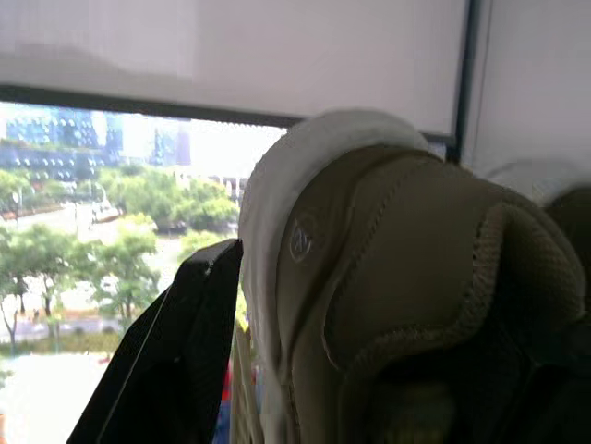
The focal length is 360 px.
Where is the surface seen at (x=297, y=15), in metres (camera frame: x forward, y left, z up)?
(0.791, 0.000, 0.449)

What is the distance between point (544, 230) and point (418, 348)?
1.27 inches

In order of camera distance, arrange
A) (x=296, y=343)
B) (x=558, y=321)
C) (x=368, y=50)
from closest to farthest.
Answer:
1. (x=558, y=321)
2. (x=296, y=343)
3. (x=368, y=50)

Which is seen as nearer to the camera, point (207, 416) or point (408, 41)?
point (207, 416)

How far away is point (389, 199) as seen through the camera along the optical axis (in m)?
0.082

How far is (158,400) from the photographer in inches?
2.41

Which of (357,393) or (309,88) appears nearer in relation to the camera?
(357,393)

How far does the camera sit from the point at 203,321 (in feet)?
0.228

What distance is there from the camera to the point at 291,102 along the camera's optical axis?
0.828 m

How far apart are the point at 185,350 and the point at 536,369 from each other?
0.059 metres

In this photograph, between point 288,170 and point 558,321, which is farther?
point 288,170

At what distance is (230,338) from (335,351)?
0.081ft

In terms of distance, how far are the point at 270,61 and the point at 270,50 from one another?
0.023 metres

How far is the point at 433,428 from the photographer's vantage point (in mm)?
65

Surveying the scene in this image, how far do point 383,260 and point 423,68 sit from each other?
924 mm

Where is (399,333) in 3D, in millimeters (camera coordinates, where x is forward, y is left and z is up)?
(65, -18, -20)

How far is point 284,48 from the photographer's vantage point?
2.634 ft

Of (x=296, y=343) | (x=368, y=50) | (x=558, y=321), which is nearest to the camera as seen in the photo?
(x=558, y=321)

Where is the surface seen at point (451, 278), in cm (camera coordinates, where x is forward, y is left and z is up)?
(6.2, -2.6, -1.0)

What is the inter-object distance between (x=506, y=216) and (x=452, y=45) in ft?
3.202

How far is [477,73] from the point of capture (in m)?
0.864

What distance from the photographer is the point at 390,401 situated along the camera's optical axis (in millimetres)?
66

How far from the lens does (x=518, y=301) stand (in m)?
0.068
